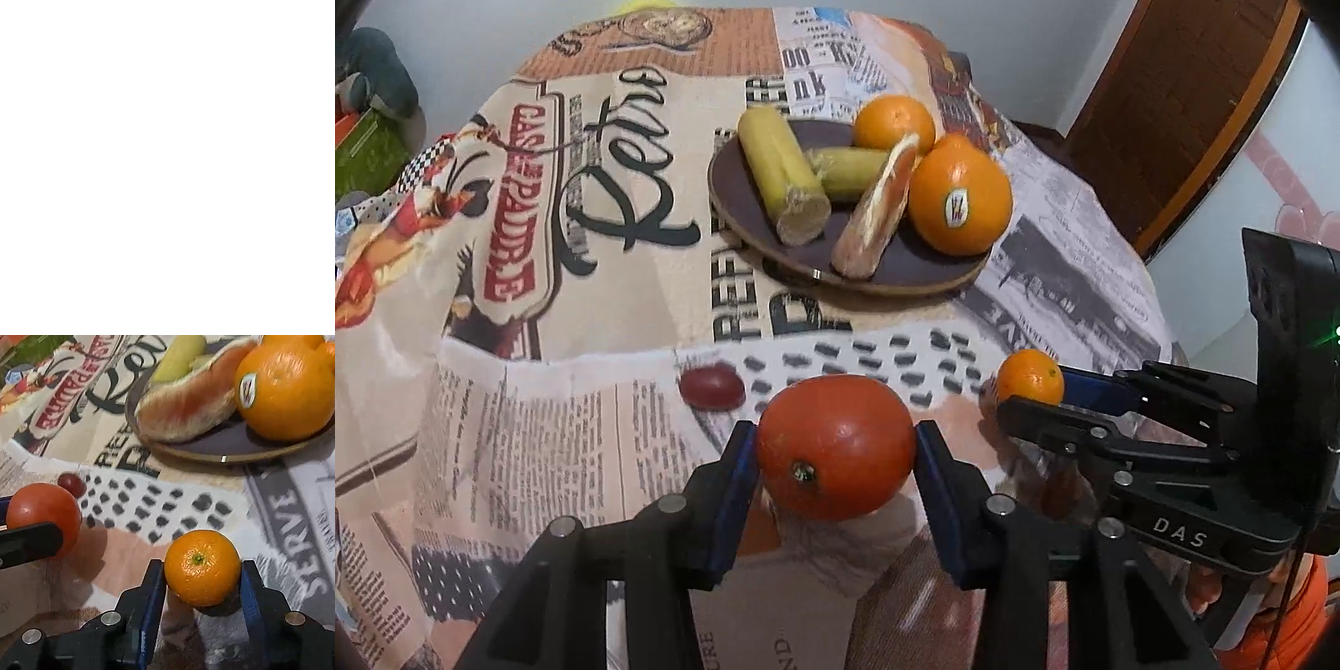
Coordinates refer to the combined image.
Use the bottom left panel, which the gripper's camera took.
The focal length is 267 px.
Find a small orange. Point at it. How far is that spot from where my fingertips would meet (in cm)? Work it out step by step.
Where the fingertips would meet: at (201, 577), depth ≈ 12.9 cm
Small orange: at (202, 567), depth ≈ 10.3 cm
Ahead = object depth - fingertip depth = 10.3 - 12.9 = -2.6 cm
Right of the fingertips ≈ 0.0 cm
Down from the fingertips ≈ -1.2 cm
Distance = √(ahead² + right² + down²) = √((-2.6)² + 0.0² + (-1.2)²) = 2.9 cm
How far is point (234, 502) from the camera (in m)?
0.160
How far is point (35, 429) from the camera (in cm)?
27.9
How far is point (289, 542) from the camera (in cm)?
14.0
